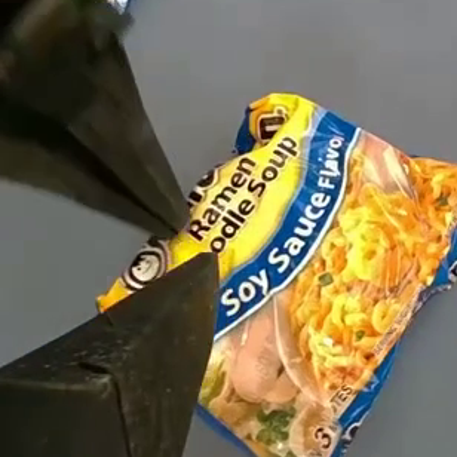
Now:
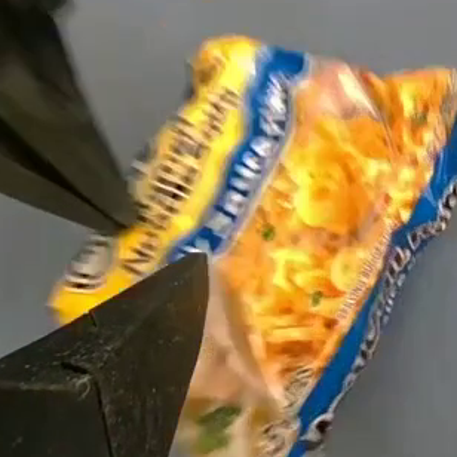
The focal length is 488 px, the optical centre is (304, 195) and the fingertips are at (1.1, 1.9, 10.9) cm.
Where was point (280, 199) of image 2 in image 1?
[334, 251]
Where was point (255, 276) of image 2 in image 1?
[315, 313]
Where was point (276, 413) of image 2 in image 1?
[326, 418]
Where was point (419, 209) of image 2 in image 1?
[437, 276]
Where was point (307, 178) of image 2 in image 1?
[360, 240]
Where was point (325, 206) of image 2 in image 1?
[372, 265]
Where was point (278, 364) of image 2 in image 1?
[328, 382]
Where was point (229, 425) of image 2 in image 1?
[285, 424]
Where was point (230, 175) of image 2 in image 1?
[287, 221]
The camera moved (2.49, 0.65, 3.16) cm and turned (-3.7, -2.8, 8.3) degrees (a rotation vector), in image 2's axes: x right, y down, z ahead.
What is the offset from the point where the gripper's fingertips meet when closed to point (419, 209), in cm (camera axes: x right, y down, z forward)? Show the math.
In image 1: (437, 276)
Lens distortion: small
Without the rotation = (437, 276) rotated by (3.7, 2.8, -8.3) degrees = (470, 223)
Shift in x = 470 − 419 = 51 px
Pixels from centre = 470 − 304 = 166 px
Depth = (focal length × move right − pixels from centre × move ahead) ÷ shift = (488 × 2.49 − 166 × 3.16) ÷ 51 = (1215.12 − 524.56) ÷ 51 = 690.56 ÷ 51 = 13.5 cm
Right of the camera = (x − centre x) × depth ÷ focal length = (419 − 304) × 13.5 ÷ 488 = 3.2 cm
Down from the camera = (y − centre y) × depth ÷ focal length = (209 − 195) × 13.5 ÷ 488 = 0.4 cm
Offset = (right, down, depth) − fingertips = (3.2, 0.4, 13.5) − (1.1, 1.9, 10.9) = (2.1, -1.5, 2.6) cm
Would the fingertips close on that exact spot? no
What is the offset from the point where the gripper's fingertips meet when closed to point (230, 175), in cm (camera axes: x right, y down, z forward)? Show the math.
In image 1: (287, 221)
Lens distortion: small
Without the rotation = (287, 221) rotated by (3.7, 2.8, -8.3) degrees = (312, 190)
Shift in x = 312 − 230 = 82 px
Pixels from centre = 312 − 304 = 8 px
Depth = (focal length × move right − pixels from centre × move ahead) ÷ shift = (488 × 2.49 − 8 × 3.16) ÷ 82 = (1215.12 − 25.28) ÷ 82 = 1189.84 ÷ 82 = 14.5 cm
Right of the camera = (x − centre x) × depth ÷ focal length = (230 − 304) × 14.5 ÷ 488 = -2.2 cm
Down from the camera = (y − centre y) × depth ÷ focal length = (175 − 195) × 14.5 ÷ 488 = -0.6 cm
Offset = (right, down, depth) − fingertips = (-2.2, -0.6, 14.5) − (1.1, 1.9, 10.9) = (-3.3, -2.5, 3.6) cm
Would the fingertips close on that exact spot? no
